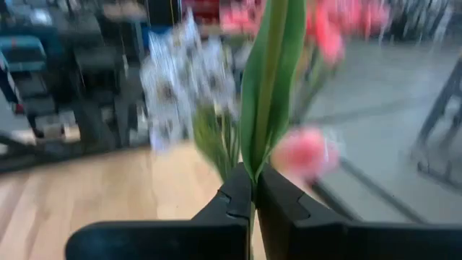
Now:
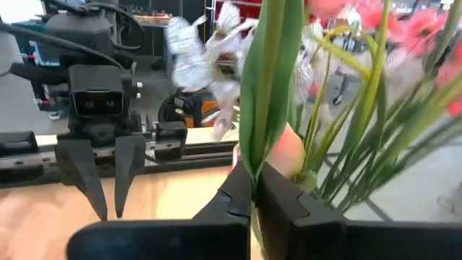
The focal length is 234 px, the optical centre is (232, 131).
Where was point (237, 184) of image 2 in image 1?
on the gripper
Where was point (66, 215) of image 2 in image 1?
[82, 182]
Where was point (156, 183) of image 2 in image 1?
[149, 153]
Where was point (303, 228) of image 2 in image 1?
on the gripper
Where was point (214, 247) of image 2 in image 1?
on the gripper
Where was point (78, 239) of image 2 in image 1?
on the gripper
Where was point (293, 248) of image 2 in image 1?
on the gripper
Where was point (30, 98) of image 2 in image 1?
[1, 104]
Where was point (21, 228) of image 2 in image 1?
[50, 194]
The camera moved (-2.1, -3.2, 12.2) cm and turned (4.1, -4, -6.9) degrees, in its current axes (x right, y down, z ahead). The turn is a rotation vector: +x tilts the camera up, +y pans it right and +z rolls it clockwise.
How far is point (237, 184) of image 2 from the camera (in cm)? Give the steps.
Match in image 1: it moves with the camera, so can't triangulate
Depth by eye ≈ 8.0 cm
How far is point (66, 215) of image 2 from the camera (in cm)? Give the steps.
Match in image 1: (82, 182)
Lens distortion: small
Corrected for the turn = (82, 182) rotated by (-4.1, 4, 6.9) degrees = (96, 180)
Disparity in y = 180 − 215 = -35 px
Pixels from centre = 180 − 131 = 49 px
Depth = (focal length × move down − pixels from centre × move ahead) ÷ disparity = (234 × (-3.2) − 49 × 12.2) ÷ (-35) = (-748.8 − 597.8) ÷ (-35) = -1346.6 ÷ (-35) = 38.5 cm
